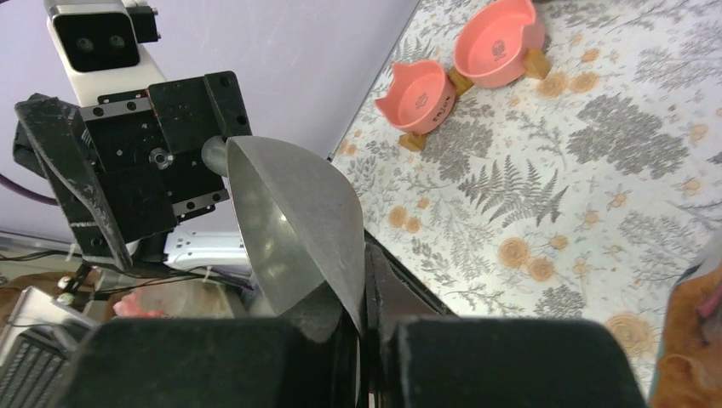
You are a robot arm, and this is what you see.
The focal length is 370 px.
1. How much more depth does the surface at [198, 305] have than the surface at [42, 344]?
(A) 24.7 cm (B) 15.4 cm
(A) 24.7 cm
2. In three-dimensional space, how far apart are the surface at [148, 220] and the surface at [470, 92]?
(A) 51.5 cm (B) 26.8 cm
(A) 51.5 cm
3. Which is at a greater distance from the camera, the surface at [470, 92] or the surface at [105, 188]?
(A) the surface at [470, 92] (B) the surface at [105, 188]
(A) the surface at [470, 92]
4. How far is the surface at [79, 155] from where the picture was taken?
(A) 5.6 cm (B) 41.3 cm (C) 21.3 cm (D) 10.9 cm
(C) 21.3 cm
5. Measure how far the surface at [198, 305] and the surface at [79, 155] are from each other.
(A) 74.6 cm (B) 35.3 cm
(A) 74.6 cm
6. Straight-line distance, the surface at [123, 129] to the surface at [42, 344]?
(A) 88.0 cm (B) 184.4 cm (C) 60.8 cm (D) 127.4 cm
(C) 60.8 cm
